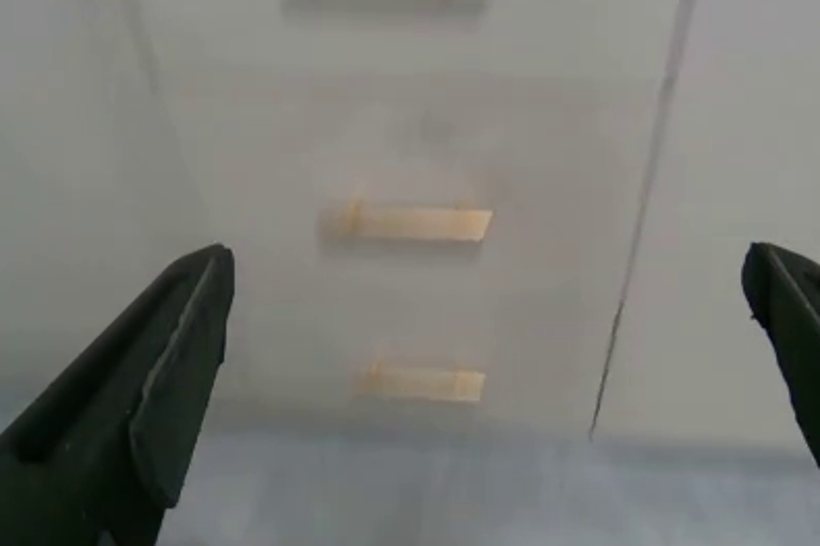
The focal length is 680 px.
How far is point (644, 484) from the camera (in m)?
0.81
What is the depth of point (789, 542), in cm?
76.1
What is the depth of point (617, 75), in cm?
50.8
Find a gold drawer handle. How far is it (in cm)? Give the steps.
Position in the image: (449, 385)
Edge pixels: (360, 377), (482, 388)
Size in pixels = sqrt((482 - 360)^2 + (388 - 377)^2) = 122 px
True size ≈ 14.8 cm
Distance from the camera = focal length * true size / size in pixels = 680 * 14.8 / 122 = 82.5 cm
